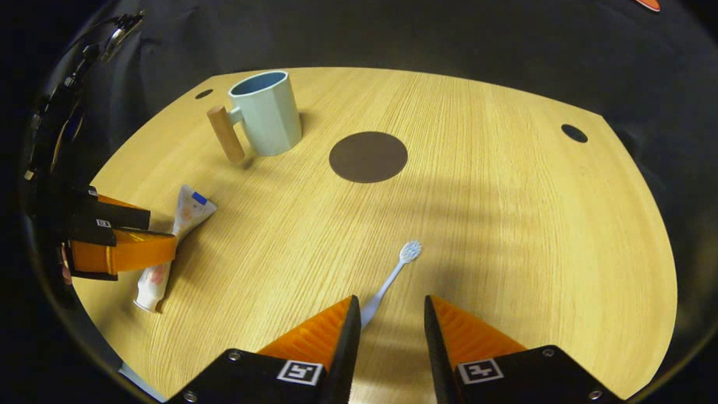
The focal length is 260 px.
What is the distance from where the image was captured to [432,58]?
0.40 m

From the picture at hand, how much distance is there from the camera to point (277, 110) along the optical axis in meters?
0.24

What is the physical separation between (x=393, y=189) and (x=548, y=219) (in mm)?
165

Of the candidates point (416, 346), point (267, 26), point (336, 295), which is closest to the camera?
point (416, 346)

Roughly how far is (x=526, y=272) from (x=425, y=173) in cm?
15.1

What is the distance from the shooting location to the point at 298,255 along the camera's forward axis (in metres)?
0.20

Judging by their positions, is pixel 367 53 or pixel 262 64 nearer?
pixel 367 53

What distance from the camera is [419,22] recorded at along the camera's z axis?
0.33 meters

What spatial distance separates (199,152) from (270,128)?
0.518 feet

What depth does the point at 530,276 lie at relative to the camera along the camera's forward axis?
0.17 meters

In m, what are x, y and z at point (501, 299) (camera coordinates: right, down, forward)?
(0.109, 0.089, 0.159)

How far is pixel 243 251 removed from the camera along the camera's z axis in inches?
8.27

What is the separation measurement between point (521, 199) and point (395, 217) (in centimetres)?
13.4

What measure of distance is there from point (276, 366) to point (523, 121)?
0.43 metres

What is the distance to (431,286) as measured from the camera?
17.6cm

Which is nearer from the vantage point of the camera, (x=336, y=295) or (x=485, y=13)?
(x=336, y=295)

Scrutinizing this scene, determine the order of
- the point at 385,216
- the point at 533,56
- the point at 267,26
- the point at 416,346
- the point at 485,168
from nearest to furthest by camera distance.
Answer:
the point at 416,346, the point at 385,216, the point at 485,168, the point at 533,56, the point at 267,26

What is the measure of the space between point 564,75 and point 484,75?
16.9 centimetres

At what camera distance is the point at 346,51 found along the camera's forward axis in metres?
0.46

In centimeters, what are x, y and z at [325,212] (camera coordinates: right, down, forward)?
(-3.2, 1.1, 23.2)

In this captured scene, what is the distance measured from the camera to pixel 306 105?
369 mm

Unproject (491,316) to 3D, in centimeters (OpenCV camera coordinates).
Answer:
(9.7, 10.1, 15.2)

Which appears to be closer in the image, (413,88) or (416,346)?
(416,346)
